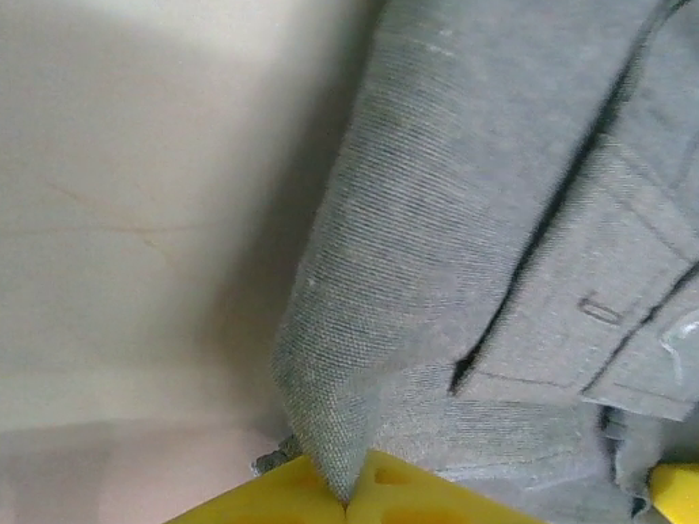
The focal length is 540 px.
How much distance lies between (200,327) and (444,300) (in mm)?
37

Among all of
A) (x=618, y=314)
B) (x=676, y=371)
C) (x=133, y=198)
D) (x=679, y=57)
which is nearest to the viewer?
(x=133, y=198)

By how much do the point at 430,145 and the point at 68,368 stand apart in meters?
0.06

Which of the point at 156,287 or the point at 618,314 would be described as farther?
the point at 618,314

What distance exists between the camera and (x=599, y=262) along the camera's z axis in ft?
0.33

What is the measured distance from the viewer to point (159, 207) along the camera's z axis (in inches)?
2.64

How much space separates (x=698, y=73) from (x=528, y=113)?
4.0cm

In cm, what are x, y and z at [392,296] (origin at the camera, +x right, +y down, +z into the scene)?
(0.6, 0.5, 7.2)

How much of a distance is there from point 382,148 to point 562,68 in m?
0.03

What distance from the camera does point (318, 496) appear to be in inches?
2.86

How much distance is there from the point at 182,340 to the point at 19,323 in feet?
0.07

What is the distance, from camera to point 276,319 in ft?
0.29

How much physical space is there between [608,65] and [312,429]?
0.231ft

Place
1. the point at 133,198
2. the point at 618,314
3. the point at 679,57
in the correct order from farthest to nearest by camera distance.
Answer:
1. the point at 618,314
2. the point at 679,57
3. the point at 133,198

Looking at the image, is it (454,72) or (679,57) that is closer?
(454,72)

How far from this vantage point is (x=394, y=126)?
0.07 m

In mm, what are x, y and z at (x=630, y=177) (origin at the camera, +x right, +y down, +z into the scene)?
(48, -15, 93)

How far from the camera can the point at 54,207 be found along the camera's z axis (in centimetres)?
6.1

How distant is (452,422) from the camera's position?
110 mm

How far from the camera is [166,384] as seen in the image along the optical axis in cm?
8.3

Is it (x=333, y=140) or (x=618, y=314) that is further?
(x=618, y=314)

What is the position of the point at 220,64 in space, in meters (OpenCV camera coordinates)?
(-0.015, -0.022, 0.061)

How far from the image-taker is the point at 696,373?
150mm
